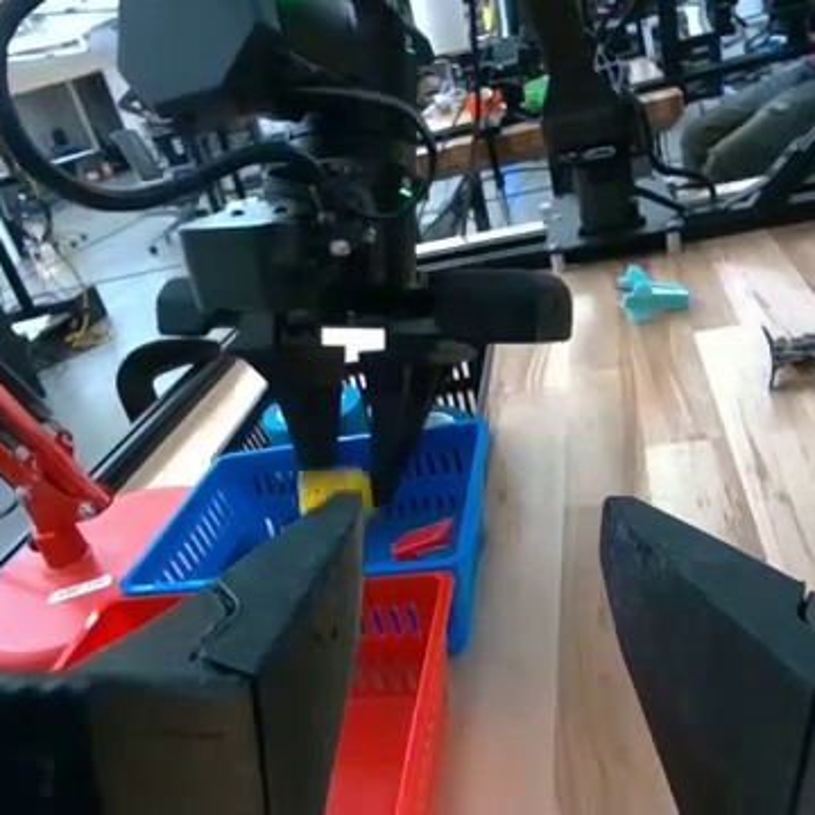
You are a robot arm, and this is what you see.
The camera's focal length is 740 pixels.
> In the photo, does the small basket at (238, 508) appear to the left of the hand? True or false?
true
> depth of the small basket at (238, 508)
40.8 cm
